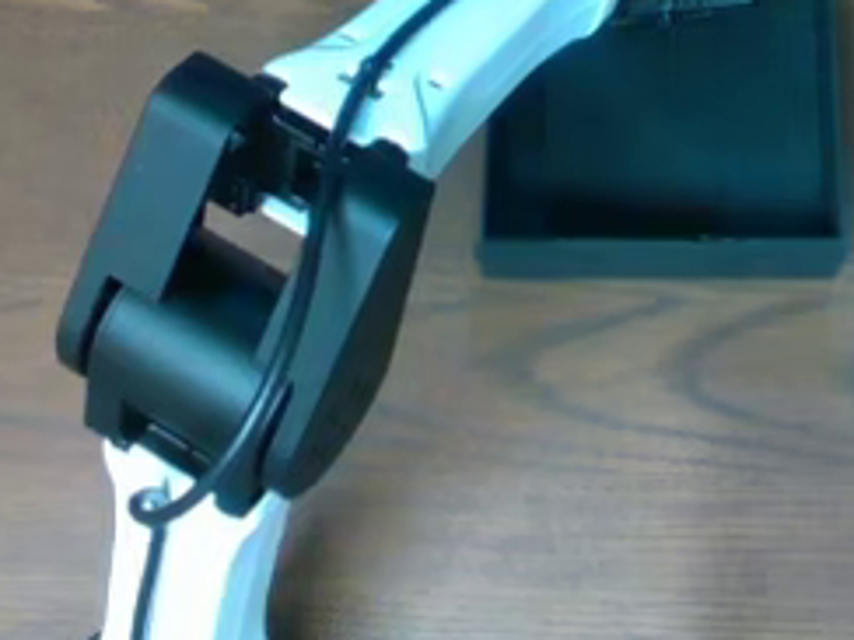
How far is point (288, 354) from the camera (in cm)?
49.5
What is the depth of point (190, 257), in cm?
52.4
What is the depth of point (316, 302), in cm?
48.9
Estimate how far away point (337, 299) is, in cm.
48.7
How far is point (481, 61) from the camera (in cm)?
55.3
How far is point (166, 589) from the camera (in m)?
0.586
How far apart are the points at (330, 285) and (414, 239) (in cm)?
3.2
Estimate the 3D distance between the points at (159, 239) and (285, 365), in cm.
5.6
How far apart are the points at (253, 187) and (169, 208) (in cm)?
4.0
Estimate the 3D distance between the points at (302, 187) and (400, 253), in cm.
4.7
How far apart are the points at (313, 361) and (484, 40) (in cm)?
12.8
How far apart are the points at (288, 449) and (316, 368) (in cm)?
3.0
